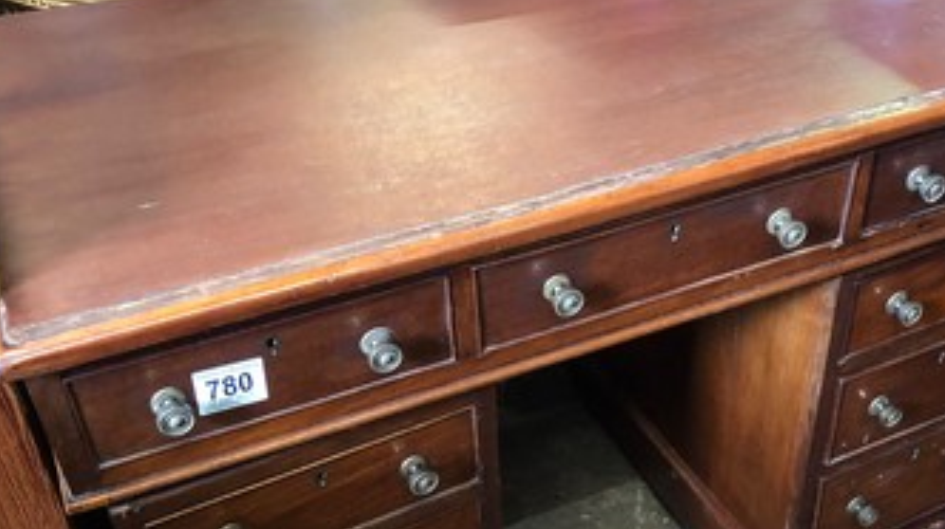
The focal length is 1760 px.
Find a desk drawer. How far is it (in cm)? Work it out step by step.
Position in the image: (260, 371)
Endpoints: (81, 422), (448, 317)
Apparent size = √((448 - 81)² + (422 - 317)²) = 382 px
True size ≈ 32.9 cm
Depth = focal length · true size / apparent size = 1760 · 32.9 / 382 = 151.6 cm
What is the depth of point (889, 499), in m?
2.127
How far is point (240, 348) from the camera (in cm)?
149.1
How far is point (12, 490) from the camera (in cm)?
157.9
